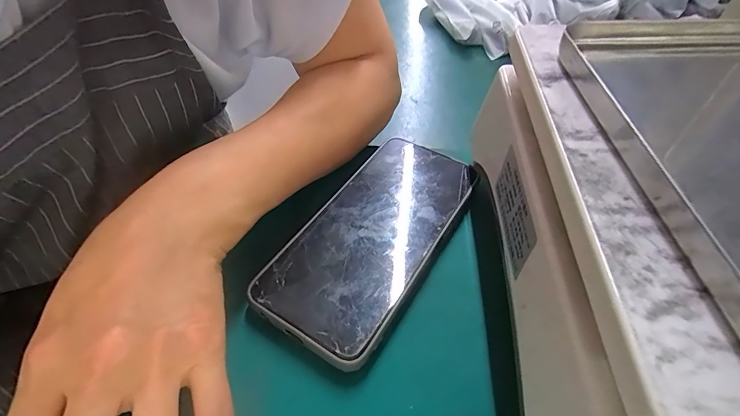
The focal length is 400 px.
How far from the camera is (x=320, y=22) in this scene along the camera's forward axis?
0.247 meters

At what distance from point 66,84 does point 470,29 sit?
1.420ft

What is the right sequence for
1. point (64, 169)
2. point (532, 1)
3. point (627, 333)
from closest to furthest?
1. point (627, 333)
2. point (64, 169)
3. point (532, 1)

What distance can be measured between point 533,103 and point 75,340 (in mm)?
201

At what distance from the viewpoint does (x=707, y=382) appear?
0.084 metres

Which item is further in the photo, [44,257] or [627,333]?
[44,257]

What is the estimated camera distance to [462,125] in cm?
71.2

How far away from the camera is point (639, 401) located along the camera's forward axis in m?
0.086

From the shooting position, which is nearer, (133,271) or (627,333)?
(627,333)

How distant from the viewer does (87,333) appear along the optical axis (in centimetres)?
15.8

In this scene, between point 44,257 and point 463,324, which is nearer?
point 463,324

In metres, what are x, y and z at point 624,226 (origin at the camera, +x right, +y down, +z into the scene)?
(0.070, 0.005, 0.111)

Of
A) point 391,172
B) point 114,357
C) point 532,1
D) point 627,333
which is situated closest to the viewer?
point 627,333

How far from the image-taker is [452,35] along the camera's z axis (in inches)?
20.38

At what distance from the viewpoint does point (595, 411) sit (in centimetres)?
10.5

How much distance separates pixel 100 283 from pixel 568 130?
19.1 centimetres

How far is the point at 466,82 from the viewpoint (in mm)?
676

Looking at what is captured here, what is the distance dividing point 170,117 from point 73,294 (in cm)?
11.9

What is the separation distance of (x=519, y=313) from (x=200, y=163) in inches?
6.58

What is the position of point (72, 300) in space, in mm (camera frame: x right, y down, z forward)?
(-121, 38, 163)

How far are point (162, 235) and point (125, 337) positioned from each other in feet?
0.145

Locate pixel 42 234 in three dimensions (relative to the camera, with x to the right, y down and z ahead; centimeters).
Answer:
(-20.6, 1.7, 25.2)

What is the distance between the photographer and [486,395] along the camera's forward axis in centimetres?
19.5
